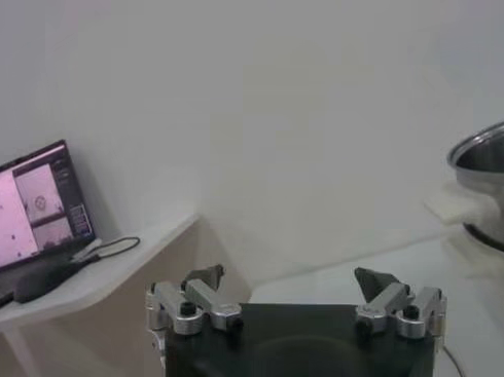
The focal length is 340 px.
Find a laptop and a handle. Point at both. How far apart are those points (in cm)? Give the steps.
Laptop: pixel (23, 201), depth ≈ 81.2 cm
Handle: pixel (459, 205), depth ≈ 30.9 cm
Difference across the image ≈ 78.4 cm
Depth difference = 81.2 - 30.9 = 50.3 cm
Straight-line distance = √(difference across the image² + depth difference²) = √(78.4² + 50.3²) = 93.1 cm
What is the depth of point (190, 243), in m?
0.785
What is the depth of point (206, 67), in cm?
69.2
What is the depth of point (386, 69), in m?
0.630
